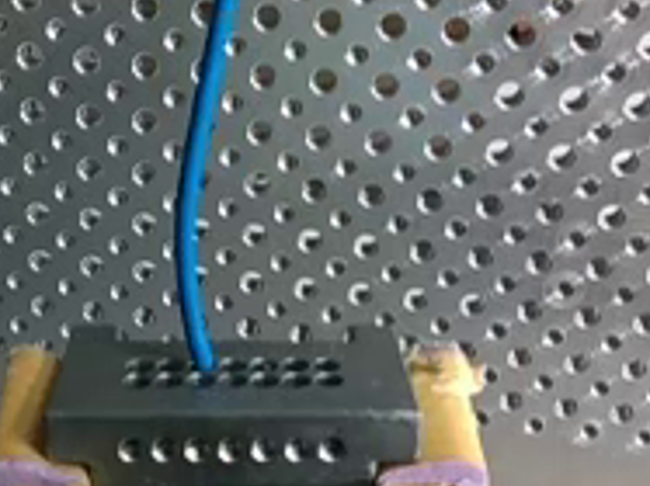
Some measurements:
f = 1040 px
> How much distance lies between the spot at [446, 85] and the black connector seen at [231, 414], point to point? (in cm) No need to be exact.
around 25 centimeters
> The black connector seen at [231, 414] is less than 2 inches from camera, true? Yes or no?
no
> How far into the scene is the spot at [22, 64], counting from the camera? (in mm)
around 347 millimeters
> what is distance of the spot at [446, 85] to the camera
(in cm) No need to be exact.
around 35 centimeters
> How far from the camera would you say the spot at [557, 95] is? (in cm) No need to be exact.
around 34 centimeters
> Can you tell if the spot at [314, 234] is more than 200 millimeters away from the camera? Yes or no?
yes
